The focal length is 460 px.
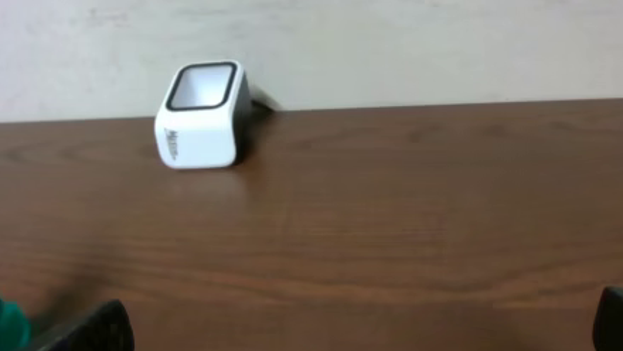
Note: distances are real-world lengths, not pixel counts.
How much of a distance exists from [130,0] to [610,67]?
0.595m

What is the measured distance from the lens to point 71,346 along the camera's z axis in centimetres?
8.0

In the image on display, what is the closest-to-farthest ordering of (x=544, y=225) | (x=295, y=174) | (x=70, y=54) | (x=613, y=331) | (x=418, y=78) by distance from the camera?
(x=613, y=331) < (x=544, y=225) < (x=295, y=174) < (x=418, y=78) < (x=70, y=54)

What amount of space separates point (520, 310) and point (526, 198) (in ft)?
0.427

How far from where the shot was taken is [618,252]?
31.3cm

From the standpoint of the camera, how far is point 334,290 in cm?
33.0

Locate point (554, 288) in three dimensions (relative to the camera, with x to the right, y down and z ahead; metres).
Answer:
(0.165, 0.076, 0.297)

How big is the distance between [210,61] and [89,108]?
208mm

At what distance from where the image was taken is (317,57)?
58.1cm

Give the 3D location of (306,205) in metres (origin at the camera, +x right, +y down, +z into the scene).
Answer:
(-0.003, 0.028, 0.426)

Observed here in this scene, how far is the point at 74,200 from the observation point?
500mm

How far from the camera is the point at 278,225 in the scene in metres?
0.407

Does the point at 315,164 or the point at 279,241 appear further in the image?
the point at 315,164

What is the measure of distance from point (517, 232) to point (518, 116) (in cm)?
21.9

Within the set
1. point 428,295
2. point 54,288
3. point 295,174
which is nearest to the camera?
point 428,295

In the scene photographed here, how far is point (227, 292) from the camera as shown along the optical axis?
0.347 meters

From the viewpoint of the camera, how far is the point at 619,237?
1.072 ft

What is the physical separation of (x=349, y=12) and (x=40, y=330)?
0.437m

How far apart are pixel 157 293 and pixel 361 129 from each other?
11.64 inches

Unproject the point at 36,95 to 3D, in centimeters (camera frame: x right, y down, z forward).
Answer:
(-39.6, -11.6, 69.8)

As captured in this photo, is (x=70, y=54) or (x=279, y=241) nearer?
(x=279, y=241)

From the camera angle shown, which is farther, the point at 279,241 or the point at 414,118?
the point at 414,118

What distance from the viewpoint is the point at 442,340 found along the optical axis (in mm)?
279
